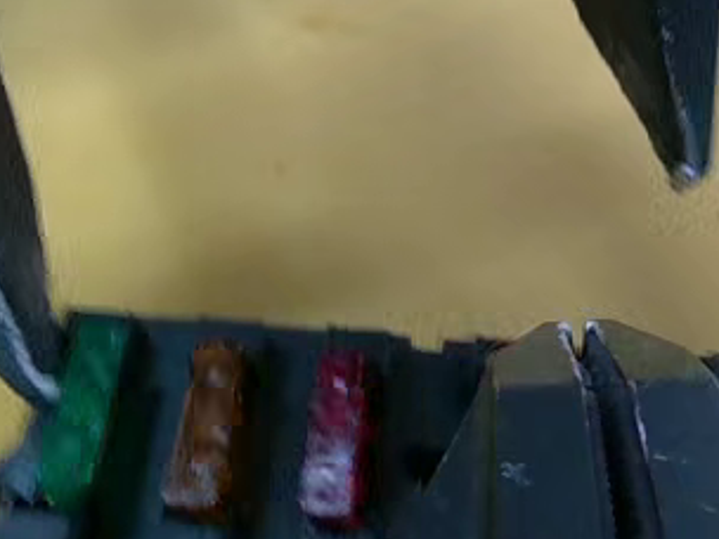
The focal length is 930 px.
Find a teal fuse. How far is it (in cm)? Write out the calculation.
Pixel: (74, 438)
Opposite edges: (56, 507), (104, 316)
Size in pixels = sqrt((104 - 56)^2 + (507 - 316)^2) = 197 px
Real size: about 2.3 cm
Distance from the camera = focal length * real size / size in pixels = 930 * 2.3 / 197 = 10.9 cm
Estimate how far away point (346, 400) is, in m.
0.108
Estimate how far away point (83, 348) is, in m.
0.106
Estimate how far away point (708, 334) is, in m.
0.152
